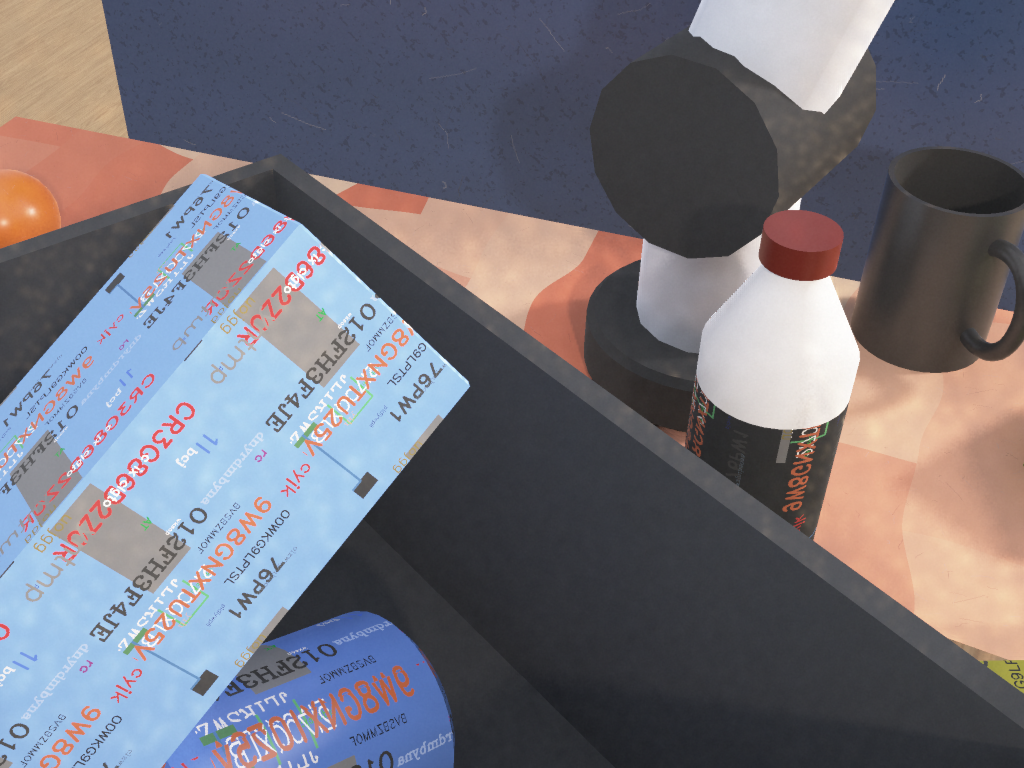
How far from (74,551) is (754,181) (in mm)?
356

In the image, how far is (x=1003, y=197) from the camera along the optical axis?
0.671 metres

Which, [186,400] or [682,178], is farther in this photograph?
[682,178]

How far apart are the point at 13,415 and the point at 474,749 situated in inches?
9.60

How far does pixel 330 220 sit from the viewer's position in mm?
481

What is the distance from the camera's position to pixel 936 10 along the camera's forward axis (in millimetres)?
779

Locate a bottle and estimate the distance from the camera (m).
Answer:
[778,372], 0.466 m

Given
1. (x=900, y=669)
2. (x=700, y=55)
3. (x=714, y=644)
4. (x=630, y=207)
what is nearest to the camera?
(x=900, y=669)

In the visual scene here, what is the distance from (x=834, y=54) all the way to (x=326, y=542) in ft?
1.087

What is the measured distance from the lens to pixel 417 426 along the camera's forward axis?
1.056 feet

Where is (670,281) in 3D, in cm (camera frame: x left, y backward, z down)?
(-8.1, -61.8, -5.2)

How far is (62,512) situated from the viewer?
27.5 cm

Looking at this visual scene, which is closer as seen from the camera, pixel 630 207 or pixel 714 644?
pixel 714 644

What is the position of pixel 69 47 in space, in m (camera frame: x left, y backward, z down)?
(1.105, -3.016, -0.840)

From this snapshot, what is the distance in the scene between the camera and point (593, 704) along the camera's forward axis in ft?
1.540

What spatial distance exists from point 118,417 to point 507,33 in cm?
66.6

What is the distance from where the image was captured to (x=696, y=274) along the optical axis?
0.605 metres

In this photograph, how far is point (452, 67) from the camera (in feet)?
3.010
